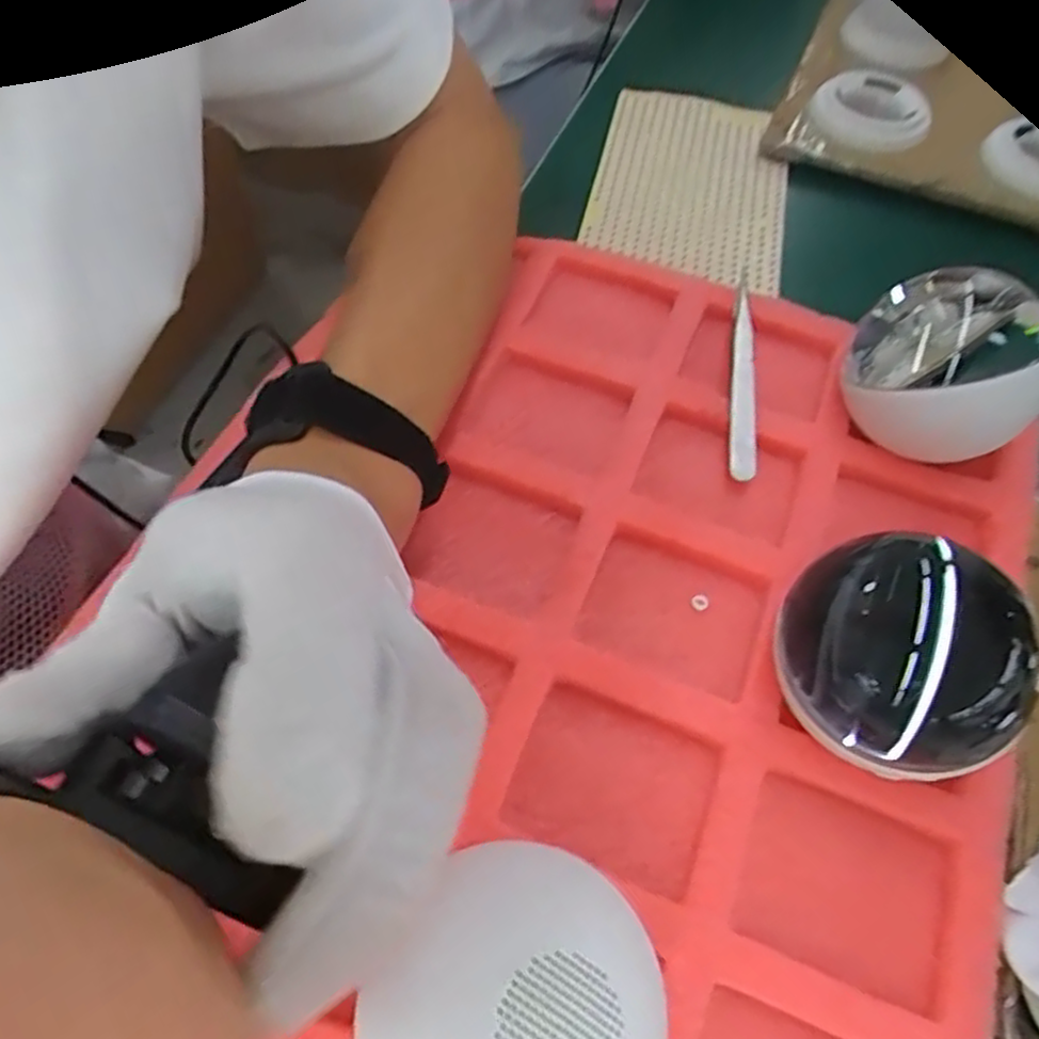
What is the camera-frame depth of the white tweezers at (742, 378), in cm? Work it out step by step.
Edges: (744, 273), (744, 483)
Real size parallel to the image plane ≈ 9.7 cm
Size in the image = 483 - 273 = 210 px
Focal length ≈ 760 px
Distance = focal length * real size / size in the image = 760 * 9.7 / 210 = 35.1 cm
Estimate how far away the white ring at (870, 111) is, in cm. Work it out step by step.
Edges: (812, 96), (928, 131)
Real size parallel to the image plane ≈ 7.8 cm
Size in the image = sqrt((928 - 812)^2 + (131 - 96)^2) = 121 px
Distance = focal length * real size / size in the image = 760 * 7.8 / 121 = 49.0 cm
